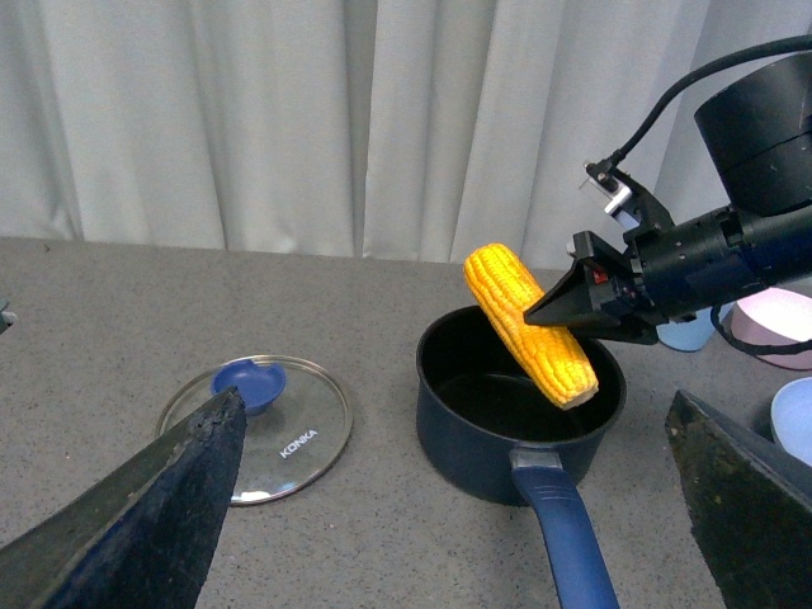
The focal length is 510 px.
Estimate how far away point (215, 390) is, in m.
0.421
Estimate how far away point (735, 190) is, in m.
0.268
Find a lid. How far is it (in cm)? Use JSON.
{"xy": [273, 425], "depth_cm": 45.8}
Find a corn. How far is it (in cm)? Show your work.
Pixel: (527, 324)
Endpoints: (478, 249), (580, 404)
Span in pixels = √((580 − 478)² + (404 − 249)²) = 186 px
Physical span ≈ 14.4 cm
Depth = focal length × physical span ÷ span in pixels = 510 × 14.4 ÷ 186 = 39.5 cm
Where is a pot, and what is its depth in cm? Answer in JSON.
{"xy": [489, 449], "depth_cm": 36.7}
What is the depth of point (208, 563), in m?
0.087
